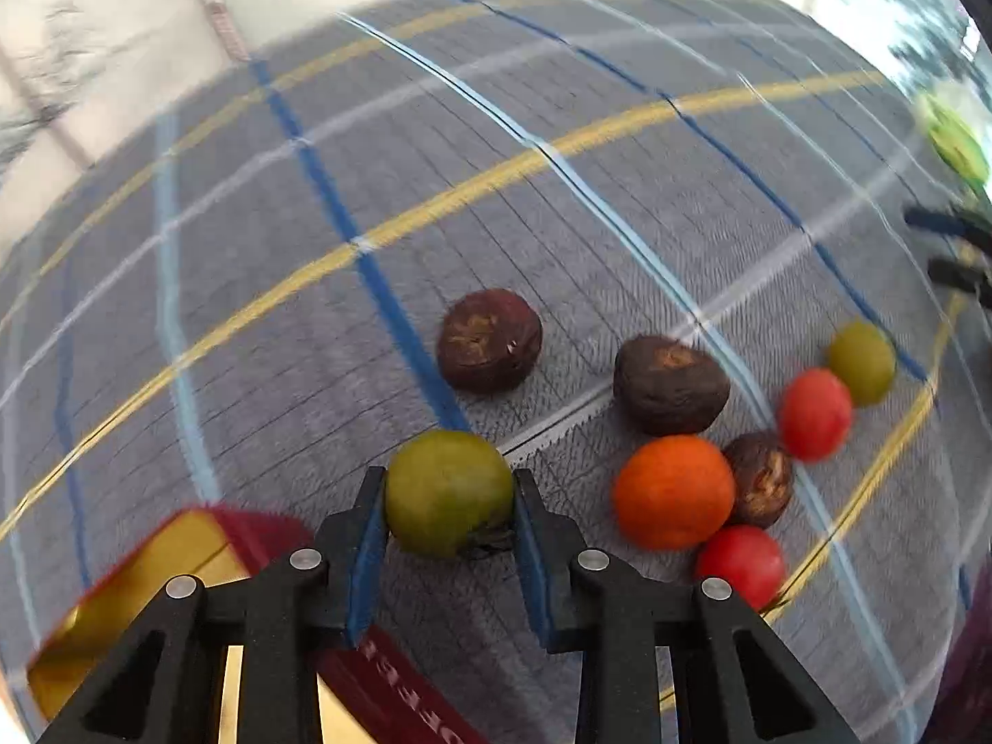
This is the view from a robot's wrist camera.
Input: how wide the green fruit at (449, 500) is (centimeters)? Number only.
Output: 3
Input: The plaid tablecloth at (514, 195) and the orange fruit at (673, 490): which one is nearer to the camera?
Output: orange fruit
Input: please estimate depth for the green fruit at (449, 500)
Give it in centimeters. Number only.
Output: 10
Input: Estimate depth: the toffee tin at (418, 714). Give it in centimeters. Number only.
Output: 9
